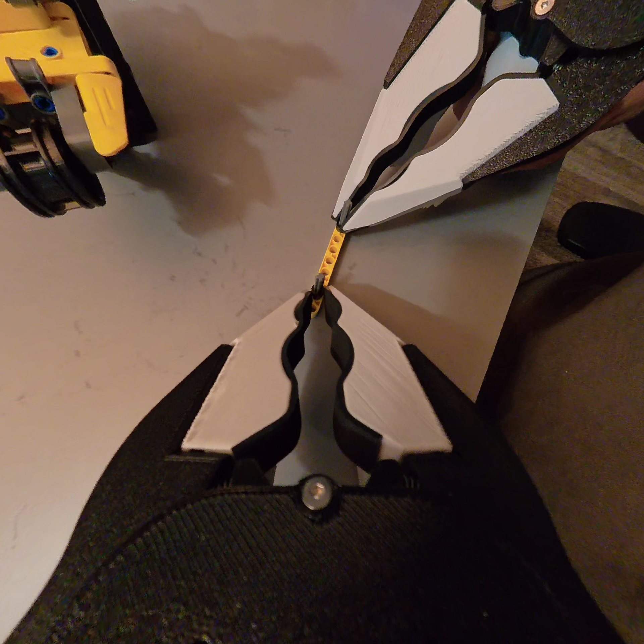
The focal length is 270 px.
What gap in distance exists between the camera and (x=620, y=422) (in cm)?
12.5

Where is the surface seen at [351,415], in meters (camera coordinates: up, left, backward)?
(-0.025, -0.008, -0.072)

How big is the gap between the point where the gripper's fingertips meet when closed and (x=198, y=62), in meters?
0.21

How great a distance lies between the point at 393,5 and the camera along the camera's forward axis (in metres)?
0.25

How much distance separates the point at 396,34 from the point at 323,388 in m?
0.31

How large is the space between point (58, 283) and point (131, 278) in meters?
0.04

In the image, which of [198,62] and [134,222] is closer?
[134,222]

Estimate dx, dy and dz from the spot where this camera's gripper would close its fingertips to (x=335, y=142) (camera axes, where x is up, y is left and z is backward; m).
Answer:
(0.118, -0.010, -0.046)

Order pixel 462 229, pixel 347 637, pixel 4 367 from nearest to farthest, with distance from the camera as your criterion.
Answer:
1. pixel 347 637
2. pixel 4 367
3. pixel 462 229

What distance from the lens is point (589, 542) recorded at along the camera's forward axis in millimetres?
114

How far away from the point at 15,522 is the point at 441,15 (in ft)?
0.95

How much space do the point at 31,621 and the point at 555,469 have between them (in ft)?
0.60

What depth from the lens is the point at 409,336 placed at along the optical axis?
0.16m

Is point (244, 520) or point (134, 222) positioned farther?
point (134, 222)

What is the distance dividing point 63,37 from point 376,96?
0.638 feet

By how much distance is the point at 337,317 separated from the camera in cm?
11.8

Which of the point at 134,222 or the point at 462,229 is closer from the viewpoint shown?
the point at 134,222

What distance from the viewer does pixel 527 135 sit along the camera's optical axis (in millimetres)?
113

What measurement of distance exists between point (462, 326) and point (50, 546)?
0.766 feet

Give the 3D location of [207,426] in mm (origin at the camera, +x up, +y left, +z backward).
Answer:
(-27, 29, -69)

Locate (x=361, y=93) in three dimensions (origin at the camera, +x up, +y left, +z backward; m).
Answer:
(0.183, -0.031, -0.215)

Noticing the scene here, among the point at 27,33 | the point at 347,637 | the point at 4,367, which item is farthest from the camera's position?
the point at 4,367

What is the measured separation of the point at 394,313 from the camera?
0.17m

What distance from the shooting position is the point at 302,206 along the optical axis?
0.18 m

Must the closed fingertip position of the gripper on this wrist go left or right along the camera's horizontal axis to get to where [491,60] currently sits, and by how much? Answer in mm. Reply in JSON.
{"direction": "right", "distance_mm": 80}

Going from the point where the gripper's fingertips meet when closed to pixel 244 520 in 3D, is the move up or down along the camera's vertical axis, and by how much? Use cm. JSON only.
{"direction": "down", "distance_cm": 5.0}

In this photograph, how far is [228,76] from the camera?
20.6 centimetres
